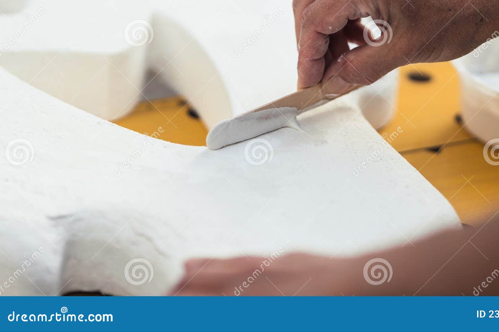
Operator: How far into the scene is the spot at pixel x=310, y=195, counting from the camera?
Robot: 51.4 centimeters
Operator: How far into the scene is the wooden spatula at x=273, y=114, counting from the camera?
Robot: 54.4 centimeters
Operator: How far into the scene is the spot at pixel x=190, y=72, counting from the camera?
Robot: 64.9 centimeters
